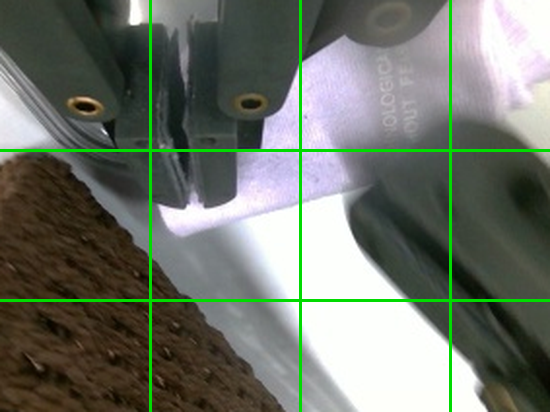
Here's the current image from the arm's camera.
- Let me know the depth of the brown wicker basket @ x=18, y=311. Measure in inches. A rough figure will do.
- 3 in.
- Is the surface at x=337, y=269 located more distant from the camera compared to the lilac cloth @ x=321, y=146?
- Yep.
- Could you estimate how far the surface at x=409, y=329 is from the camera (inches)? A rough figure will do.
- 9 in.
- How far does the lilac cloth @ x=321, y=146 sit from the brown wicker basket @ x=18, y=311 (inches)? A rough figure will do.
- 3 in.
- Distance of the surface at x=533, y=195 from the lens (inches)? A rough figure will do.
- 3 in.
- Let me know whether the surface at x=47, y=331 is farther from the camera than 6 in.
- Nope.
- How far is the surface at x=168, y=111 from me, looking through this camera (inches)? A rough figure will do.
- 3 in.
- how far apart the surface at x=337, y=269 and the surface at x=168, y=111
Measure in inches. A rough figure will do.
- 5 in.
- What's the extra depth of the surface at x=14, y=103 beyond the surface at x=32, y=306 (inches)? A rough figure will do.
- 1 in.
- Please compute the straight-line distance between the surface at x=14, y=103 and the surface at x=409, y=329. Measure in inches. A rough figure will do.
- 8 in.
